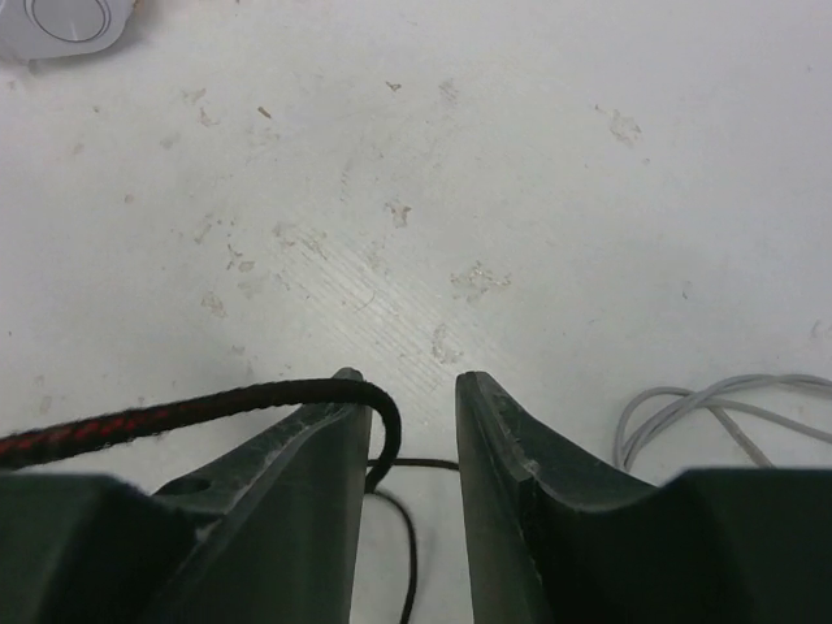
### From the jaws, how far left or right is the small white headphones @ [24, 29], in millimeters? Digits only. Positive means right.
-263

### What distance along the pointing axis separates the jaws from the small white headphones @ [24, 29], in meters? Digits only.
0.301

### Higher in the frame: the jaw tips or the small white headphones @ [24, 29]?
the small white headphones @ [24, 29]

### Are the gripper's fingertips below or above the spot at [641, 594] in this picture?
above

